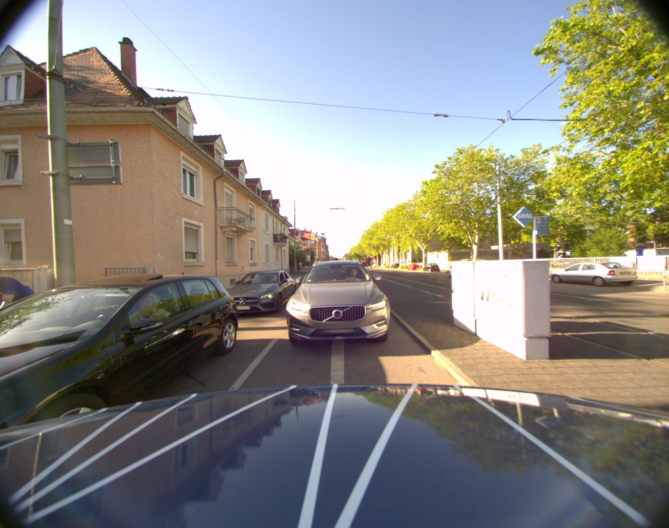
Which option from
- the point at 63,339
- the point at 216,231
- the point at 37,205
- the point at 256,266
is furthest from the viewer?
the point at 256,266

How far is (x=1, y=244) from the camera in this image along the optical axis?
9.42m

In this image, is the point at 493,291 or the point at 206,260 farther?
the point at 206,260

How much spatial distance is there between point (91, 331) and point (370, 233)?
7608cm

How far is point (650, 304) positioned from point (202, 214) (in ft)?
61.5

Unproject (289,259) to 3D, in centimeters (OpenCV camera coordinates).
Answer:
(-686, -110, 3511)

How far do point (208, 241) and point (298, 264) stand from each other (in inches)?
1257

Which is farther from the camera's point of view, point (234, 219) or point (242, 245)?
point (242, 245)

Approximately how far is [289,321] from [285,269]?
28984 millimetres

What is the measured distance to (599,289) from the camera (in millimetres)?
13093

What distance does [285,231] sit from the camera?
33059 mm

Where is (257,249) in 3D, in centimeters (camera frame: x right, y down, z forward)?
(-709, -159, 2127)

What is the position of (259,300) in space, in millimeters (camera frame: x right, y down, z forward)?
(-2343, 1025, 7200)

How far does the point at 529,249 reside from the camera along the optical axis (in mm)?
43414

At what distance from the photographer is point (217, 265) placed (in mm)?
13936

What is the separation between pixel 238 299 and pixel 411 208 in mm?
44776

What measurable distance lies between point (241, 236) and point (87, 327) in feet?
48.4

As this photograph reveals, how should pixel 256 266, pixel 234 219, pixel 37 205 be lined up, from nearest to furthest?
pixel 37 205
pixel 234 219
pixel 256 266

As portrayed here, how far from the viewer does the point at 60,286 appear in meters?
5.81

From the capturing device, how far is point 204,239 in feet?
42.0

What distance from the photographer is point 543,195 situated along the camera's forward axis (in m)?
24.5

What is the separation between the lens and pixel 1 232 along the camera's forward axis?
9402 mm

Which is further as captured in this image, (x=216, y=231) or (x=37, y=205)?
(x=216, y=231)
